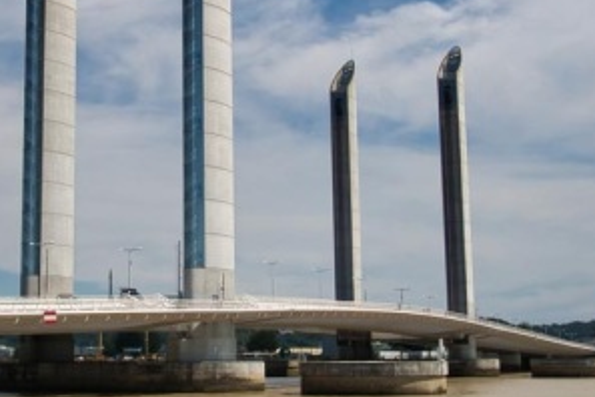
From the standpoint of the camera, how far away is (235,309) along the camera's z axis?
249 ft

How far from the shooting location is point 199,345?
3107 inches

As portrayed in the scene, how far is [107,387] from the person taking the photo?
79707 millimetres

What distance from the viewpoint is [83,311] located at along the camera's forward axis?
6330 cm

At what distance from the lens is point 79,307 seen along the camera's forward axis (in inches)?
2496

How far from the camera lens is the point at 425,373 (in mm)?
74143

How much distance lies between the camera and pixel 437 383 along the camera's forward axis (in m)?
75.7

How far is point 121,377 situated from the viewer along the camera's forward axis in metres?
79.9

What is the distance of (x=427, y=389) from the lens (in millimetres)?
74346
